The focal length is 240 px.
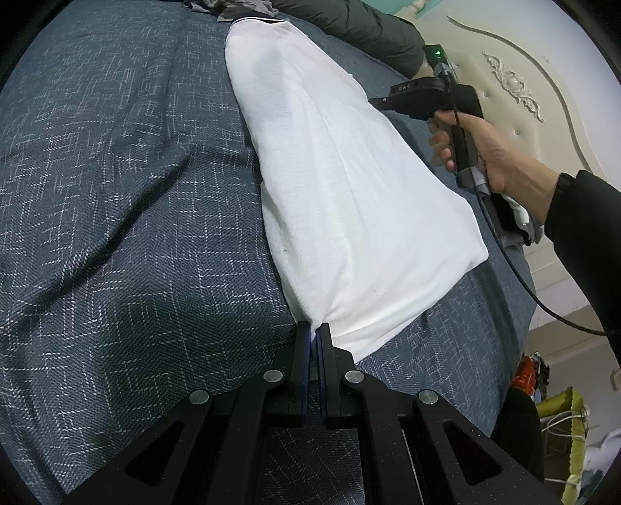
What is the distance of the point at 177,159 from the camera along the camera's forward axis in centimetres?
10.7

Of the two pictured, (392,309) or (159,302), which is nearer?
(159,302)

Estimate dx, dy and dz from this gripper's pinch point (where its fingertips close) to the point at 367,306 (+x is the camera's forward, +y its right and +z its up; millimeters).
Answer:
(2, 37, 4)

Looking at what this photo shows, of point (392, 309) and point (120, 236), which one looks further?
point (392, 309)

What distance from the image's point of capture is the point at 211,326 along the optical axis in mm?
93

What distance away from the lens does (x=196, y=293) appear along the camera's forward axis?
96 millimetres

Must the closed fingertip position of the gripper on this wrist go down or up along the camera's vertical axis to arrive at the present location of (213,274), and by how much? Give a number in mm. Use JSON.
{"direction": "up", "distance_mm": 25}

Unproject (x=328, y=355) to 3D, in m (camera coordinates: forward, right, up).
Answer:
(0.086, 0.009, -0.040)

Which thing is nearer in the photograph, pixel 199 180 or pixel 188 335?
pixel 188 335

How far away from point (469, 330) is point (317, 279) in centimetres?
20.6

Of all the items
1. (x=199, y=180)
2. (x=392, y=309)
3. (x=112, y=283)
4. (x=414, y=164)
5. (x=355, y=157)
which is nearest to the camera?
(x=112, y=283)

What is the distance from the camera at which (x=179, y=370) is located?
7.8cm

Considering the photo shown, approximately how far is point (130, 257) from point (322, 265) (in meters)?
0.096

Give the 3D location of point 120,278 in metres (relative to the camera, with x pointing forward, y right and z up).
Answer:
(0.077, -0.079, -0.010)

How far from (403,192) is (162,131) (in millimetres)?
202

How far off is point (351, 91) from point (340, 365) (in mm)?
304

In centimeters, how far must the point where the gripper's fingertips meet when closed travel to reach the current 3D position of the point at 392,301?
5.8

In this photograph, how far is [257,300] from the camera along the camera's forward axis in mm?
109

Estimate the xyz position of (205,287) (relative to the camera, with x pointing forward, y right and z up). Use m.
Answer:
(0.099, -0.046, -0.015)

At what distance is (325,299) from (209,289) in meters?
0.057

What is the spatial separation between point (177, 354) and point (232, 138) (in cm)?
13.0

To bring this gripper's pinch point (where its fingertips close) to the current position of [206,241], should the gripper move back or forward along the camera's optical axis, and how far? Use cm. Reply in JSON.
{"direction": "back", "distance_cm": 2.3}

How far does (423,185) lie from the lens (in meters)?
0.222

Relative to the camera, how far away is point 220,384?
8.4 cm

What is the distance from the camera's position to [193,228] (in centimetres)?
10.6

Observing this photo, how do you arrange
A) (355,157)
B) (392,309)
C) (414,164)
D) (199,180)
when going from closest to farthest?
1. (199,180)
2. (392,309)
3. (355,157)
4. (414,164)

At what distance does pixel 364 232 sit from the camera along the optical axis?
153 millimetres
